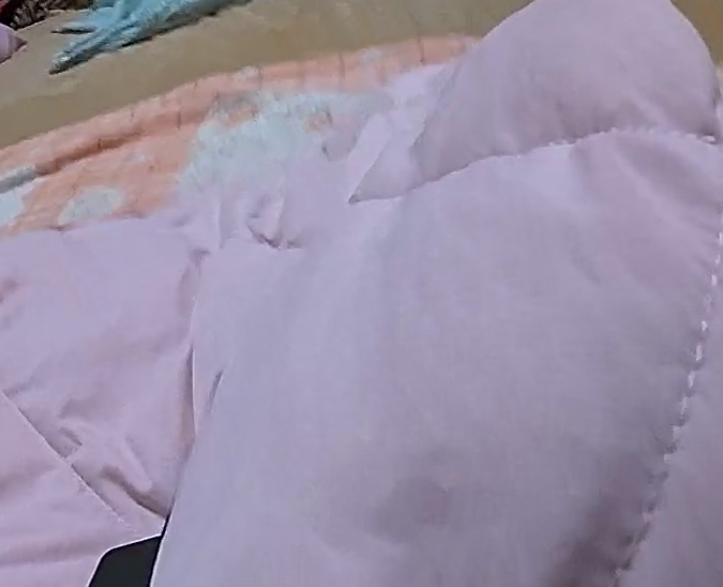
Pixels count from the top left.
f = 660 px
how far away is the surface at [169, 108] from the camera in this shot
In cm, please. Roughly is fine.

Maybe 64 cm.

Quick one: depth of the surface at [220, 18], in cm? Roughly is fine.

Depth: 105 cm.

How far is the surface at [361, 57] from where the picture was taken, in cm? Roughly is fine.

Close to 63 cm.

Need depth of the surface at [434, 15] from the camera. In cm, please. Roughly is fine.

It's about 82 cm away.

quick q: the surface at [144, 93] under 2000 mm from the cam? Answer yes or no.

yes

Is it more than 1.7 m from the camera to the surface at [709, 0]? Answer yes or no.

no

